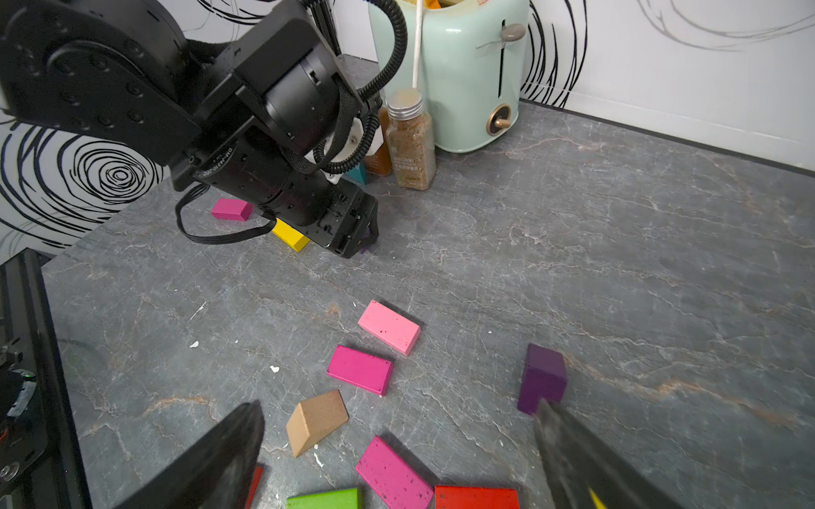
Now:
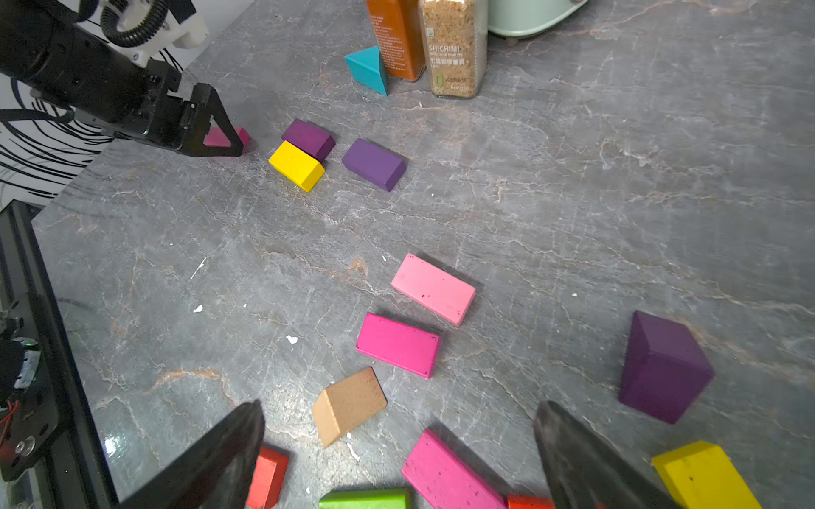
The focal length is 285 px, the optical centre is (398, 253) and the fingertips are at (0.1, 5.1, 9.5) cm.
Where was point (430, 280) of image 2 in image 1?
[387, 319]
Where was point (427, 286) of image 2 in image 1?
[385, 324]
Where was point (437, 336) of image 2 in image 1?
[391, 362]
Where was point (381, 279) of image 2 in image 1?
[351, 320]
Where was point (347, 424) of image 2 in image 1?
[316, 430]
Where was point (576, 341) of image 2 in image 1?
[490, 366]
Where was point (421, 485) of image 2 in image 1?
[370, 478]
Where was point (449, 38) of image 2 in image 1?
[406, 154]
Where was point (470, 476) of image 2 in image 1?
[408, 470]
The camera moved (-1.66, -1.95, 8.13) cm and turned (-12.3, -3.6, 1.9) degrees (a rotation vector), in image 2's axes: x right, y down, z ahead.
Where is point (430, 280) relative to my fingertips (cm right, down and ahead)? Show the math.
Same point in image 1: (387, 319)
Lens distortion: small
Corrected for the turn = (387, 319) rotated by (12.3, 3.6, -1.9) degrees = (406, 257)
Shift in x = 406 - 430 = -24 px
Pixels from centre = 406 - 398 = 8 px
Depth = (focal length * move right - pixels from centre * move ahead) / shift = (285 * (-1.66) - 8 * 8.13) / (-24) = (-473.1 - 65.04) / (-24) = -538.14 / (-24) = 22.4 cm
Right of the camera = (x - centre x) * depth / focal length = (430 - 398) * 22.4 / 285 = 2.5 cm
Down from the camera = (y - centre y) * depth / focal length = (280 - 253) * 22.4 / 285 = 2.1 cm
Offset = (right, down, depth) - fingertips = (2.5, 2.1, 22.4) - (0.1, 5.1, 9.5) = (2.4, -3.0, 12.9) cm
If I closed now, would that point be between the fingertips? no
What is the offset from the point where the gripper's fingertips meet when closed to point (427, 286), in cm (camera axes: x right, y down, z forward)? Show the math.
Same point in image 1: (385, 324)
Lens distortion: small, but non-square pixels can throw off triangulation
Estimated depth: about 22.2 cm
Right of the camera: about 2.2 cm
Down from the camera: about 2.4 cm
Offset = (right, down, depth) - fingertips = (2.2, 2.4, 22.2) - (0.1, 5.1, 9.5) = (2.1, -2.7, 12.7) cm
If I closed now, would that point be between the fingertips? no
